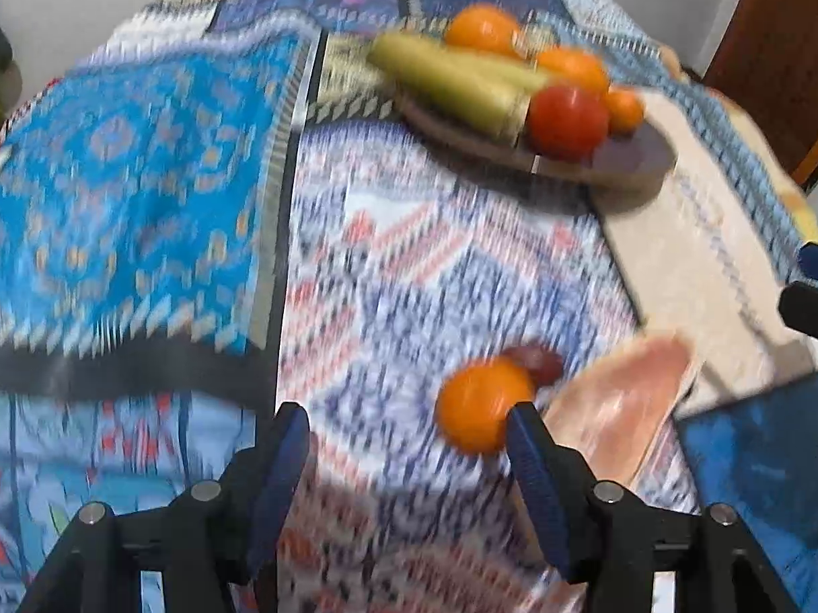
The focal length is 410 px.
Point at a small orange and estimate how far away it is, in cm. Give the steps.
Pixel: (477, 398)
Edge pixels: (454, 446), (508, 358)
Size in pixels = sqrt((508 - 454)**2 + (446 - 358)**2) = 103 px
True size ~ 3.7 cm
Distance from the camera = focal length * true size / size in pixels = 410 * 3.7 / 103 = 14.7 cm
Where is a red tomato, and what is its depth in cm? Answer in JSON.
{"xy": [567, 118], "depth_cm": 19.1}
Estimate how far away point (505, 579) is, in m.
0.114
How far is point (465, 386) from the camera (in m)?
0.137
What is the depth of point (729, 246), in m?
0.223
